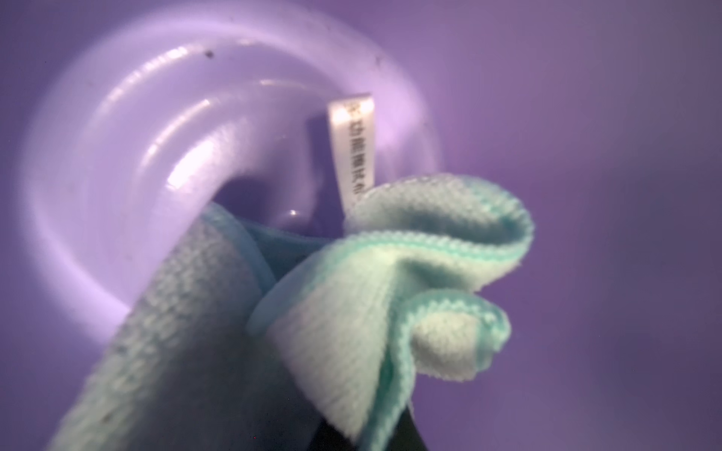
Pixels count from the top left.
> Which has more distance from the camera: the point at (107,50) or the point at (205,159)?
point at (205,159)
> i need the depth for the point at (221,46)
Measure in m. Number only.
0.080
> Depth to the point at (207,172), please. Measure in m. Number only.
0.092
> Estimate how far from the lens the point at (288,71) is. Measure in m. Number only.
0.089
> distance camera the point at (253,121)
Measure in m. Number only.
0.092
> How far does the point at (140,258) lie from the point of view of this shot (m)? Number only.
0.093
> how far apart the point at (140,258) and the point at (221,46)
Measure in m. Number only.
0.076
